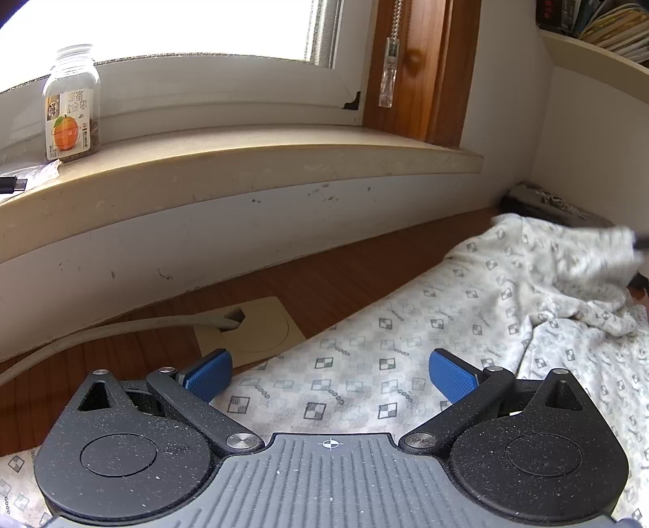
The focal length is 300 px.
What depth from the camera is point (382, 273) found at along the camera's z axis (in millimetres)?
281

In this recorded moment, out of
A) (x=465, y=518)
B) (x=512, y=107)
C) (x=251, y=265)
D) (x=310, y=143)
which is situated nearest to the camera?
(x=465, y=518)

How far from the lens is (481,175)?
18.34 inches

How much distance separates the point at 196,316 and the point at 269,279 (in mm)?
75

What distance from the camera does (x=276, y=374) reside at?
0.16 meters

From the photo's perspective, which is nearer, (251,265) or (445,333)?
(445,333)

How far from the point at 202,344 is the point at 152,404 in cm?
10.0

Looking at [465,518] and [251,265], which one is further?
[251,265]

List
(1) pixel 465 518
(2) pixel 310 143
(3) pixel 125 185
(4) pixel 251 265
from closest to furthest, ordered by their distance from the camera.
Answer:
(1) pixel 465 518
(3) pixel 125 185
(2) pixel 310 143
(4) pixel 251 265

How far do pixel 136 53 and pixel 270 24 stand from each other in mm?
151

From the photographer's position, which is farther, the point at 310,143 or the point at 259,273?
the point at 259,273

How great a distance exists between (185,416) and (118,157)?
14.9cm

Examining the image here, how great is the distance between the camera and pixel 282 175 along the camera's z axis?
179 millimetres

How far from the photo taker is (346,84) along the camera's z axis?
1.059 ft

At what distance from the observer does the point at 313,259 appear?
28.4cm

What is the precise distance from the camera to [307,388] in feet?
0.50

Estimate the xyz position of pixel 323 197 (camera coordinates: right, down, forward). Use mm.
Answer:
(-8, -71, 264)

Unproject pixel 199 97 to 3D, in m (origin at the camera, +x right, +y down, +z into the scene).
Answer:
(-0.122, -0.165, 0.225)

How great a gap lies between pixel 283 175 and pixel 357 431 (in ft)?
0.49

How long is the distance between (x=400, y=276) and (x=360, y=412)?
16.0cm

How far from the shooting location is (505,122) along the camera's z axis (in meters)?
0.45

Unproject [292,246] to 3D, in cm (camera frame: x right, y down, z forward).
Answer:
(-3.5, -2.7, 27.0)

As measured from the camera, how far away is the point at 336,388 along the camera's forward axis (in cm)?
15.3
